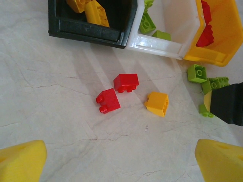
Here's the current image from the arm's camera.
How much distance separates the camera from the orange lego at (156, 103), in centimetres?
25.2 cm
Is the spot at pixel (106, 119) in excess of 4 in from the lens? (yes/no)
yes
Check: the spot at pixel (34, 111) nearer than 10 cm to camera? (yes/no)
no
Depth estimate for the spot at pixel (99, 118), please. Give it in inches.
9.3 in
